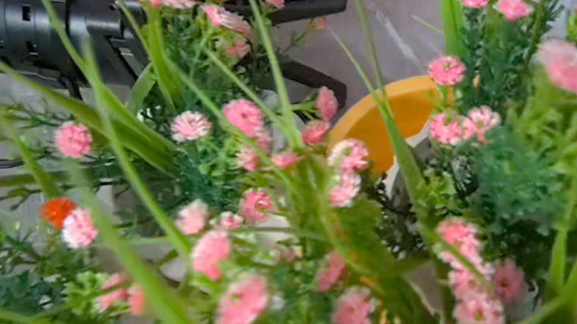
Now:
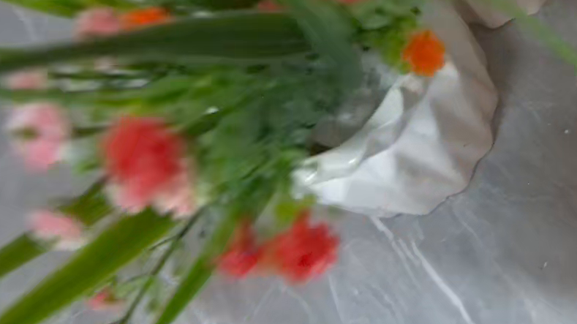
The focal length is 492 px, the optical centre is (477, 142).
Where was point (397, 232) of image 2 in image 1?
out of view
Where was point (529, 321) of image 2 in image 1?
out of view
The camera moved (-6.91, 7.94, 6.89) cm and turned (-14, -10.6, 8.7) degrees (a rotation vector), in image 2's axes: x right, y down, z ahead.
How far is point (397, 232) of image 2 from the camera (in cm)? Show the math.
Same point in image 1: out of view, so can't triangulate
Depth ≈ 22.4 cm
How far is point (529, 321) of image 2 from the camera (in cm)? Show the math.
Same point in image 1: out of view, so can't triangulate
Depth ≈ 19.9 cm
